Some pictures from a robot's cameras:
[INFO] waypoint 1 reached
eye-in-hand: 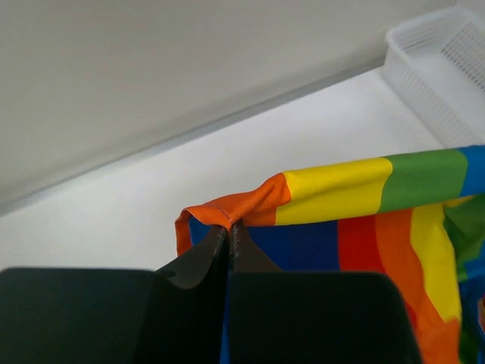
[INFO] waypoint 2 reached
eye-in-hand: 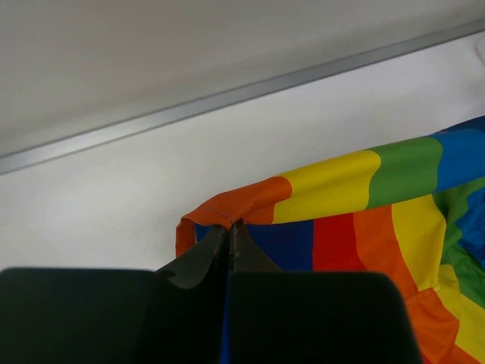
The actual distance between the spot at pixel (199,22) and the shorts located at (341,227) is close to 282 millimetres.
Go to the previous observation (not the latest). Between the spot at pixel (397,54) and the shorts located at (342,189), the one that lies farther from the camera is the spot at pixel (397,54).
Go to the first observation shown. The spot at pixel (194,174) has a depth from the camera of 573 millimetres.
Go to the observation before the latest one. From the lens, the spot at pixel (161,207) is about 539 millimetres away.
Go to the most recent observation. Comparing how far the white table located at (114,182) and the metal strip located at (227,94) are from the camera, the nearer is the white table.
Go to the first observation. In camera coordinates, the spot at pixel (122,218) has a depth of 524 millimetres.
